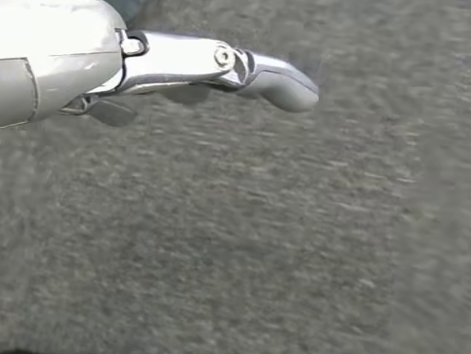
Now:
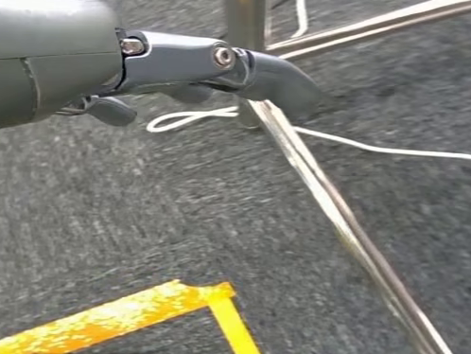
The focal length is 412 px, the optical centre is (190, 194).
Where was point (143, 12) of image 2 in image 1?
[223, 17]
